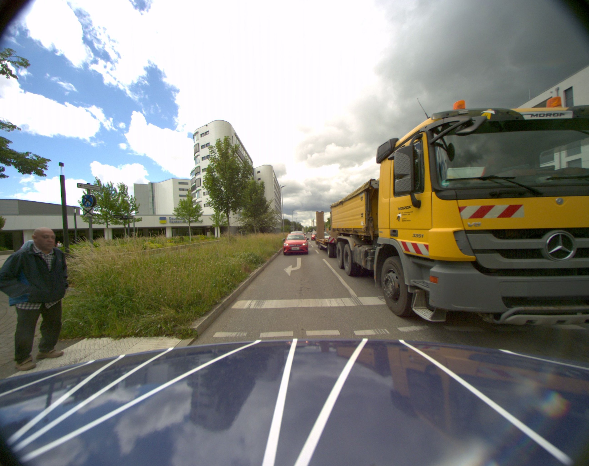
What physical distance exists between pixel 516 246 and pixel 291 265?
326 inches

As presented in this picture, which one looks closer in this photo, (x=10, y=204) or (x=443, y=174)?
(x=443, y=174)

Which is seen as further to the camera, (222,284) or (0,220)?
(0,220)

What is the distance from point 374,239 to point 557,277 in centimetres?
276

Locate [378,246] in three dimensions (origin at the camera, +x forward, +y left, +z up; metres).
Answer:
(4.09, -1.63, -0.22)

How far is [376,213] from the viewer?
4.10 meters

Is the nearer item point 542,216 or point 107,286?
point 542,216

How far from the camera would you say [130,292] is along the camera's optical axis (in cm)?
391

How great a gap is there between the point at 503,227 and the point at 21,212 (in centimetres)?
6577

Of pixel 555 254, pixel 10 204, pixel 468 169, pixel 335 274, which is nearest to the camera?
pixel 555 254

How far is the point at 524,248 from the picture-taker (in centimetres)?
245

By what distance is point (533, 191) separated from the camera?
98.9 inches

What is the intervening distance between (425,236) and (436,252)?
0.79 ft

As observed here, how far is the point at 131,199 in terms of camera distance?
22.7 meters

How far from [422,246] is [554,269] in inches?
62.4

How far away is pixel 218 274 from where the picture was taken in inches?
216

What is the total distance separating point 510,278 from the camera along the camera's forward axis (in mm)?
2429

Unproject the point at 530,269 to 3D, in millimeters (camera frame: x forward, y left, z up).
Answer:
(2461, -2788, -404)

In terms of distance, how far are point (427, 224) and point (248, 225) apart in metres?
28.2

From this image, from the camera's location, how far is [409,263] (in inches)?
120

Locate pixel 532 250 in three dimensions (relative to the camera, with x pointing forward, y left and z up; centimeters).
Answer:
(244, -280, -18)

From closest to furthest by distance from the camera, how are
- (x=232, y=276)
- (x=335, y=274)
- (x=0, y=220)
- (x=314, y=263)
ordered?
(x=232, y=276) < (x=335, y=274) < (x=314, y=263) < (x=0, y=220)

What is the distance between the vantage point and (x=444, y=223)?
253cm
